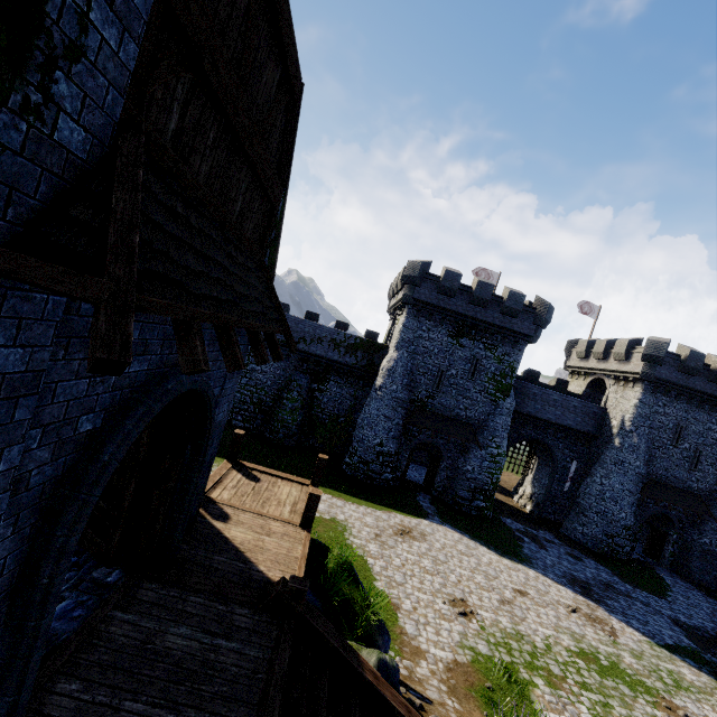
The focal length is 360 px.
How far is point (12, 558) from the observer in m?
2.96

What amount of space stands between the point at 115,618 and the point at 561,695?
1435 centimetres

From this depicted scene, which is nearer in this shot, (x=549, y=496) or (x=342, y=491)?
(x=342, y=491)

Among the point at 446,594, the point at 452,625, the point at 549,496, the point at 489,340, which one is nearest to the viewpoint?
the point at 452,625

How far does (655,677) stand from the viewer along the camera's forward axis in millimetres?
14406

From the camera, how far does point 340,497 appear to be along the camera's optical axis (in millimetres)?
21859

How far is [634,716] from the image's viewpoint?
1205 centimetres

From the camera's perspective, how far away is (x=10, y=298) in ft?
7.23

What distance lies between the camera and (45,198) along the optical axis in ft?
7.30

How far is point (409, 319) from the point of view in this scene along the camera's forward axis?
90.6ft

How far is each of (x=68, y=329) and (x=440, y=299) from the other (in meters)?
26.1

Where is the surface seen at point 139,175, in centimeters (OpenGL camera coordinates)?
(-156, 130, -255)

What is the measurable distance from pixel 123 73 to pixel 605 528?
36220 millimetres

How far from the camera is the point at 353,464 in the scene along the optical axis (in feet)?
89.6

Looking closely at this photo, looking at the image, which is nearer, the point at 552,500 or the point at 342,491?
the point at 342,491

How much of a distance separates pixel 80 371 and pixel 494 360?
28109 mm

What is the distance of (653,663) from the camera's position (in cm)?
1523

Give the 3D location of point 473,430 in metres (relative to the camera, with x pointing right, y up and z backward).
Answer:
(8.83, -5.56, -27.56)

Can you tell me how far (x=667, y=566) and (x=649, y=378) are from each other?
606 inches

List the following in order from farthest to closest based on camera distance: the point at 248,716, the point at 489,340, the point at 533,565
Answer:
1. the point at 489,340
2. the point at 533,565
3. the point at 248,716

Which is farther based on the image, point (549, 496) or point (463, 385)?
point (549, 496)

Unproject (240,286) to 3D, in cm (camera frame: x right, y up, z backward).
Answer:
(-162, 99, -493)

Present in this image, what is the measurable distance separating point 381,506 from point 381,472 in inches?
169
